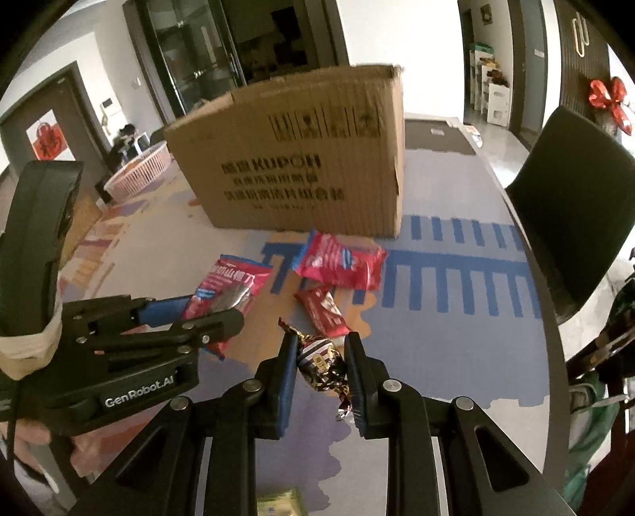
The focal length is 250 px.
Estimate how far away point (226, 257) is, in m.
0.187
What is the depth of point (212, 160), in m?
0.206
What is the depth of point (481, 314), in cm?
16.5
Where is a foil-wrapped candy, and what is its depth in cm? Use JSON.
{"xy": [320, 362], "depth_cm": 10.6}
